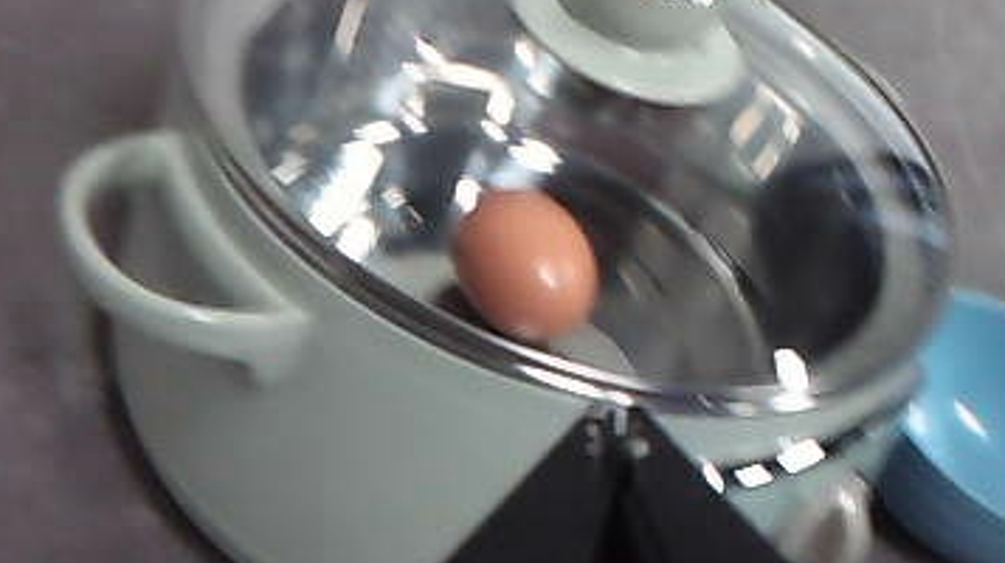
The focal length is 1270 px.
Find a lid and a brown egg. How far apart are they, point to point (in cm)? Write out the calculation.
Lid: pixel (415, 49), depth ≈ 44.0 cm
Brown egg: pixel (527, 271), depth ≈ 40.1 cm
Difference across the image ≈ 8.5 cm
Depth difference = 44.0 - 40.1 = 3.9 cm
Total distance = sqrt(difference across the image^2 + depth difference^2) = sqrt(8.5^2 + 3.9^2) = 9.4 cm
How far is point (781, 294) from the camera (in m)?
0.45
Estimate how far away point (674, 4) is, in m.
0.33
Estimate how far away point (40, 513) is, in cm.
36.9
